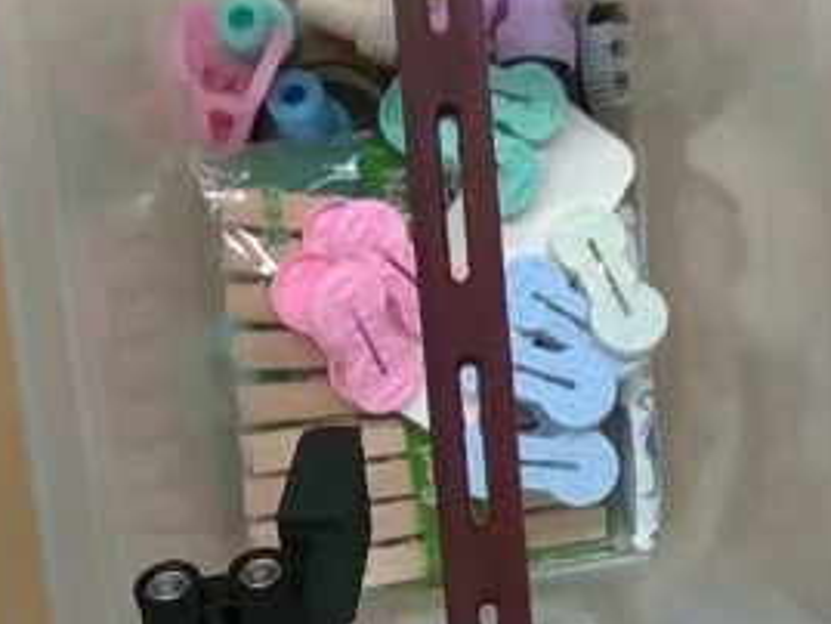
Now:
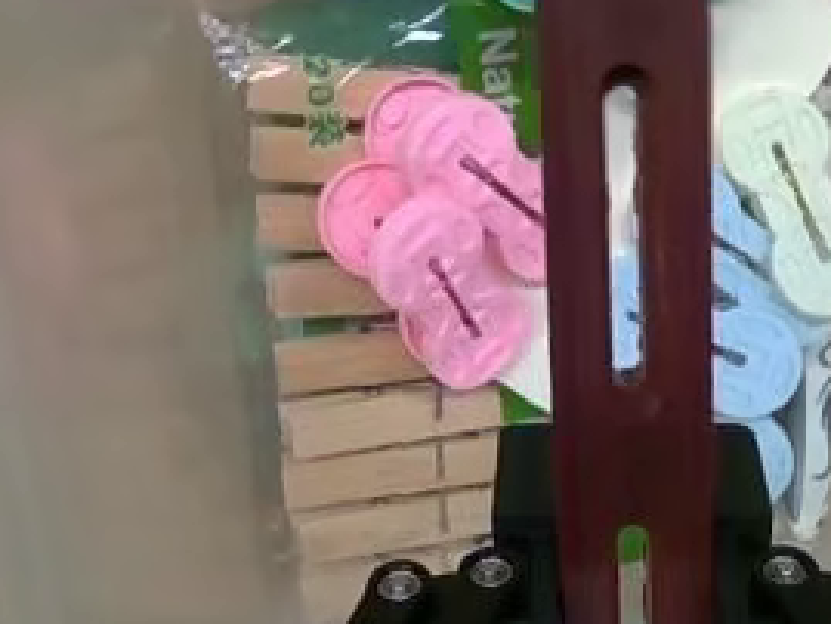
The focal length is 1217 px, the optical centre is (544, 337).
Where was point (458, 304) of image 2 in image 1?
[371, 345]
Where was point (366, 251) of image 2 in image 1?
[305, 312]
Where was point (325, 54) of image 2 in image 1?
[277, 185]
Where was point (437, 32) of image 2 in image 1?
[352, 172]
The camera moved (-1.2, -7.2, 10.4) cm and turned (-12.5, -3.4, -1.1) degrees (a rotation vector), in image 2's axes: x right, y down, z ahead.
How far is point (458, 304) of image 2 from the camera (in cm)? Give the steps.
Match in image 1: (371, 345)
Lens distortion: small
With the camera's turn undone = (371, 345) rotated by (12.5, 3.4, 1.1) degrees = (444, 74)
Parallax in y = 74 - 304 = -230 px
Pixels from centre = 74 - 337 = -263 px
Depth = (focal length · move down - pixels from centre · move ahead) / parallax = (1217 · (-7.2) - (-263) · 10.4) / (-230) = (-8762.4 - (-2735.2)) / (-230) = -6027.2 / (-230) = 26.2 cm
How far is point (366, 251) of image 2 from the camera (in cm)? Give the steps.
Match in image 1: (305, 312)
Lens distortion: small
With the camera's turn undone = (305, 312) rotated by (12.5, 3.4, 1.1) degrees = (377, 38)
Parallax in y = 38 - 251 = -213 px
Pixels from centre = 38 - 337 = -299 px
Depth = (focal length · move down - pixels from centre · move ahead) / parallax = (1217 · (-7.2) - (-299) · 10.4) / (-213) = (-8762.4 - (-3109.6)) / (-213) = -5652.8 / (-213) = 26.5 cm
